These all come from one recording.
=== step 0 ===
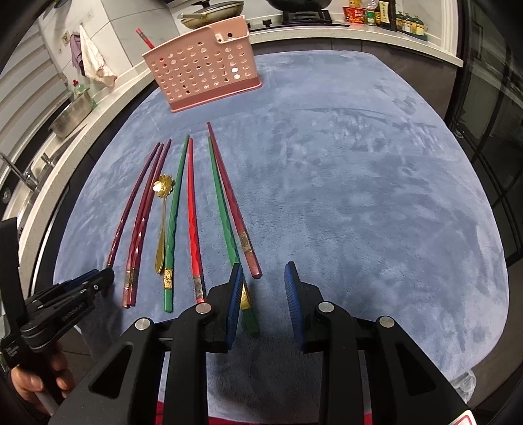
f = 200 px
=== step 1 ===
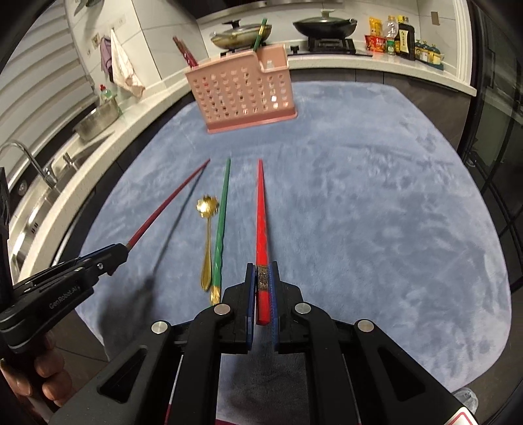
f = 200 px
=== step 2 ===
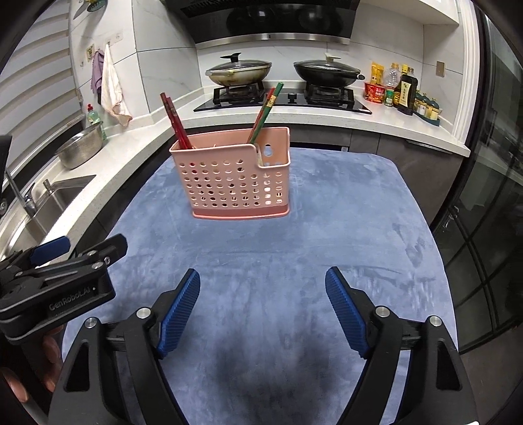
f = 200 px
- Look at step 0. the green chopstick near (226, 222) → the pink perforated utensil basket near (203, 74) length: 27.8 centimeters.
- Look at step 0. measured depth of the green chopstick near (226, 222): 18.0 centimeters.
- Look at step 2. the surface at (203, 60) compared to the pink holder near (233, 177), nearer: The pink holder near (233, 177).
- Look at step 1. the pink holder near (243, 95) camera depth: 31.3 centimeters.
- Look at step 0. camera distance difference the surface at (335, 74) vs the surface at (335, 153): 10.1 centimeters.
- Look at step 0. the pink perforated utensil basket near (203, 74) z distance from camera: 27.2 centimeters.
